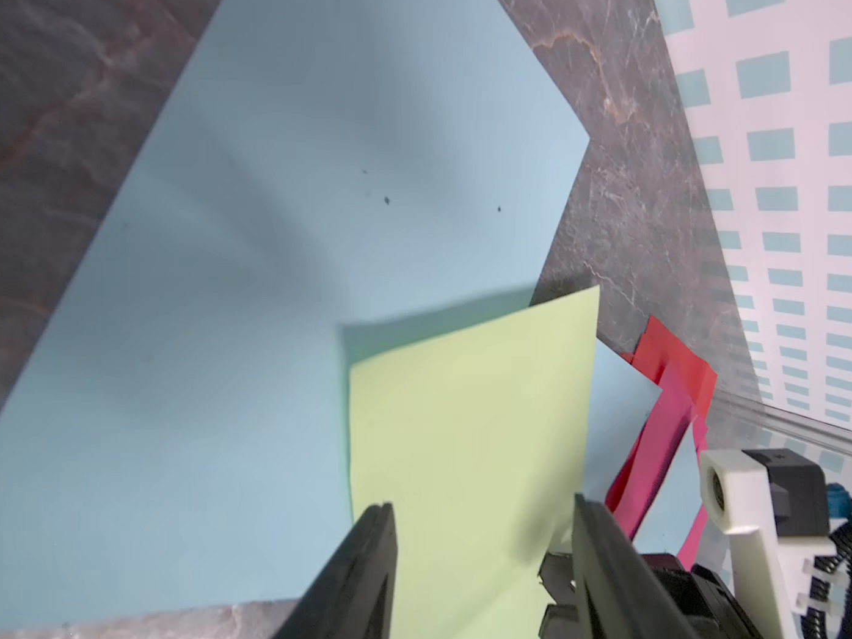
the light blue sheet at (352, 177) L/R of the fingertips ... left
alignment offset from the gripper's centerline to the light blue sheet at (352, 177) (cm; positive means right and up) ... -3.9, 6.3
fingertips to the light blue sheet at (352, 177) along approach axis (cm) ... 6.6
